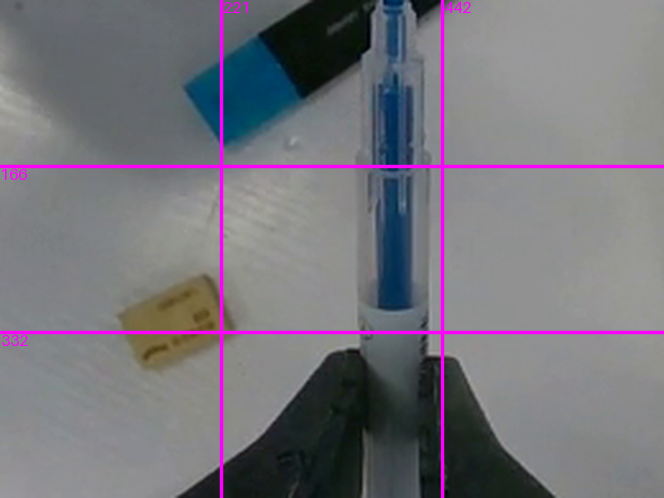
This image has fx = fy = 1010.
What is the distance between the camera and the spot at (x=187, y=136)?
0.359 meters

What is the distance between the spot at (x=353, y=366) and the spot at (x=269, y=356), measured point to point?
0.221 meters

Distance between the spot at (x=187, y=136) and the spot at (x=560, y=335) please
0.149 meters

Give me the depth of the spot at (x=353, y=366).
0.136 meters

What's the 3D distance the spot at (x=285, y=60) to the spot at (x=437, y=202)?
0.072 meters

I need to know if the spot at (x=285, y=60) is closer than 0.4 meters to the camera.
yes

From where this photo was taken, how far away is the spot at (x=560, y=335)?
0.349 meters

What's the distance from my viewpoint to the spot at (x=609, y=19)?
0.352 meters

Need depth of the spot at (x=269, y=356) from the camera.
0.355 meters

